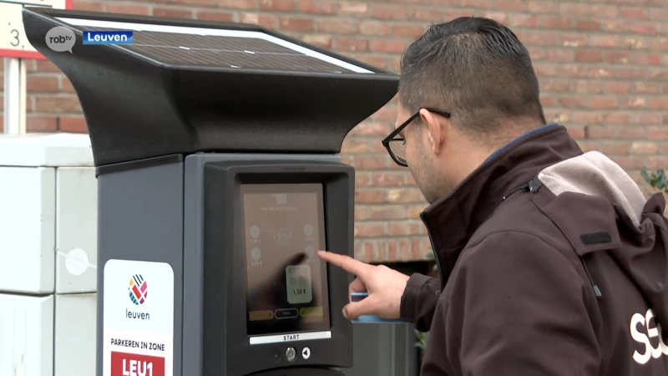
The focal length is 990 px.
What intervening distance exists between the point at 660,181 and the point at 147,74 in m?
3.72

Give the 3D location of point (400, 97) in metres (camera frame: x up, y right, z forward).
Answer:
(0.19, 0.14, 2.05)

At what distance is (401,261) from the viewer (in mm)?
5184

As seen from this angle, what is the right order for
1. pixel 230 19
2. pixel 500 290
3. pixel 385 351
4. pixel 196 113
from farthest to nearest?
pixel 230 19 > pixel 385 351 > pixel 196 113 > pixel 500 290

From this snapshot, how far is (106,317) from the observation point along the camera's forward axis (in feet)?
6.96

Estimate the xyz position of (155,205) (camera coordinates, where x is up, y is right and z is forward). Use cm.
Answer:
(-3, -36, 202)

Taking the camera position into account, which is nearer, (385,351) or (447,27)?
(447,27)

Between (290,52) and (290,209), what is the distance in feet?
1.42

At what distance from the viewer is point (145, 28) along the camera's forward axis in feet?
7.14

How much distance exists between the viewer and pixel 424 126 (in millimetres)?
1976

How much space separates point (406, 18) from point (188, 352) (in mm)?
3356

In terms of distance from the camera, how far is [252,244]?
200 cm

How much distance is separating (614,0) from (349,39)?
1.75m

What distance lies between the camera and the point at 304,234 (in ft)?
6.84

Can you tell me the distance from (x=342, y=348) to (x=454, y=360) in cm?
46

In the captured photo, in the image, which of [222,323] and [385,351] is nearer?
[222,323]

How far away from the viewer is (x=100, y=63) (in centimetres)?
197

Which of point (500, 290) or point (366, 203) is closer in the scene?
point (500, 290)

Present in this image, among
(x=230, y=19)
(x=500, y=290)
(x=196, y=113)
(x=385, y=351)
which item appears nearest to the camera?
(x=500, y=290)

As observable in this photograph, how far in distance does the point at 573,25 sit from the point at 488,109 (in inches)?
152

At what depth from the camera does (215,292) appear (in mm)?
1933

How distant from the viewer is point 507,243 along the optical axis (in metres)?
1.61

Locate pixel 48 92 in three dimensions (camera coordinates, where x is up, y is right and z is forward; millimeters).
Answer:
(407, -1217, 4223)
